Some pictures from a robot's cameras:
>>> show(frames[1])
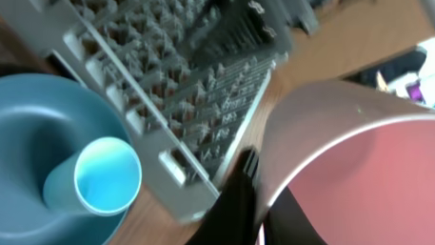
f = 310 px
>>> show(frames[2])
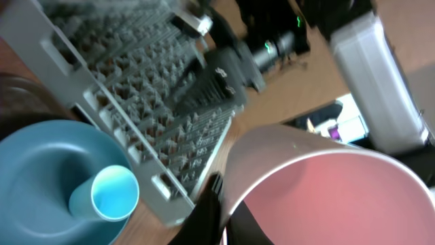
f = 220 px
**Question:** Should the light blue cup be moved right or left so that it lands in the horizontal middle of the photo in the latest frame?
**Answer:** Right

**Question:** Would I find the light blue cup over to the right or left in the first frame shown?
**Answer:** Left

